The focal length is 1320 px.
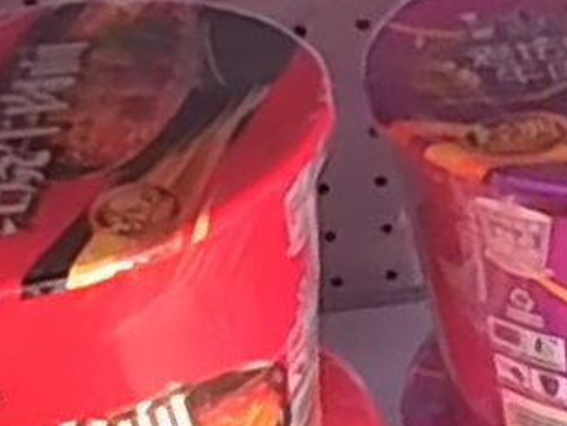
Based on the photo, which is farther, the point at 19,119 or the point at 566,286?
the point at 19,119

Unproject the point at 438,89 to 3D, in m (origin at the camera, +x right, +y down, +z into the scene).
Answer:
(0.034, -0.027, 0.289)

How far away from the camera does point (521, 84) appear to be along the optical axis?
29.1cm

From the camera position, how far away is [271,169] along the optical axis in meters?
0.267

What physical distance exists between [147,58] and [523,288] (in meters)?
0.110

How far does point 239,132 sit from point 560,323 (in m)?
0.079

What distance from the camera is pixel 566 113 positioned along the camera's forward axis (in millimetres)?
274

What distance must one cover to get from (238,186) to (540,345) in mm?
74

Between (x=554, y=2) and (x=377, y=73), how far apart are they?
0.054m

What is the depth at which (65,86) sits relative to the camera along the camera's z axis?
1.045 feet

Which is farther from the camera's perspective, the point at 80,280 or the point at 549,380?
the point at 549,380

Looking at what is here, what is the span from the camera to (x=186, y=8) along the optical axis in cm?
34.1

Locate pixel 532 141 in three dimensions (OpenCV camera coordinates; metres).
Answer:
(0.050, -0.014, 0.265)

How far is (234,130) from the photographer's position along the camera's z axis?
0.285 metres

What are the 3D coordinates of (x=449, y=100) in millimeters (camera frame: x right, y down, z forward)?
(36, -24, 283)

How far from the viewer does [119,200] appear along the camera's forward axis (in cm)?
26.7

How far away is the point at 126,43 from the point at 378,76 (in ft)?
0.227

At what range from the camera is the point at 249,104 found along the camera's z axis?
293mm

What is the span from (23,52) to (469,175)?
127mm

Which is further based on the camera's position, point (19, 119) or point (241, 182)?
point (19, 119)

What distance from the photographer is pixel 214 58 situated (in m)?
0.315
